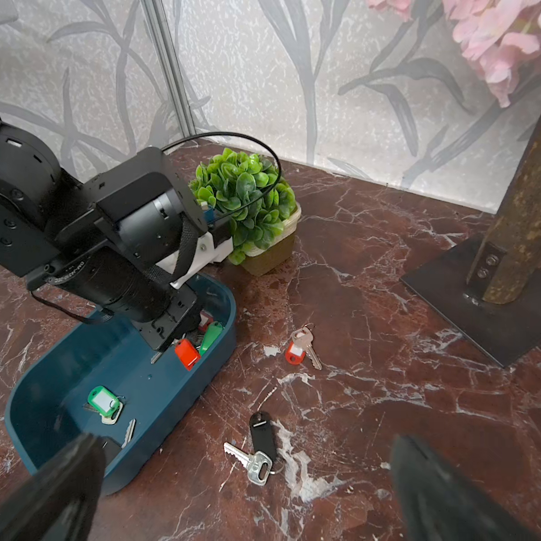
Prompt: How far are the gripper fingertips from the red tag at (294, 355)?
Response: 278 mm

